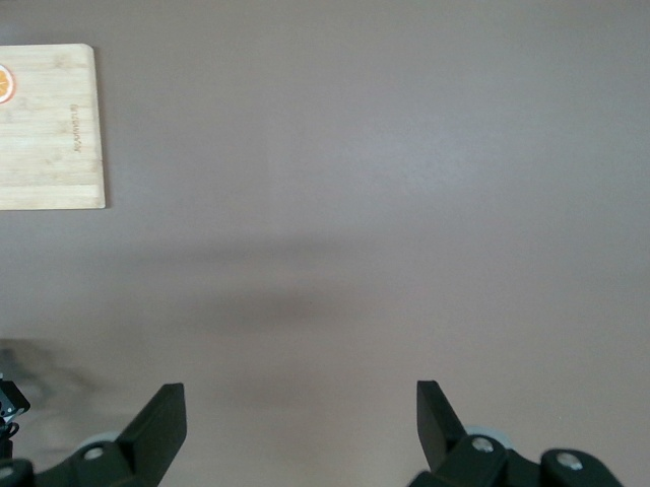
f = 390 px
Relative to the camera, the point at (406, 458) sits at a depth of 63.1 cm.
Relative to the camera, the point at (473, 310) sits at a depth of 59.4 cm.
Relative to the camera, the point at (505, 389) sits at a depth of 60.6 cm.
